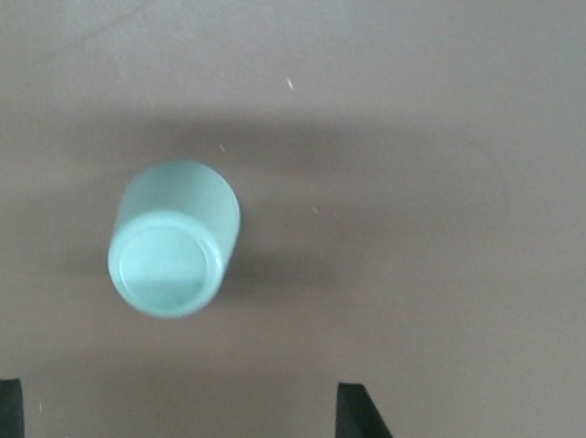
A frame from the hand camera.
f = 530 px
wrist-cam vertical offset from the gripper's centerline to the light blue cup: 4.2 centimeters up.
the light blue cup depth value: 25.6 centimeters.
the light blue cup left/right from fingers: 0.8 centimeters to the left.
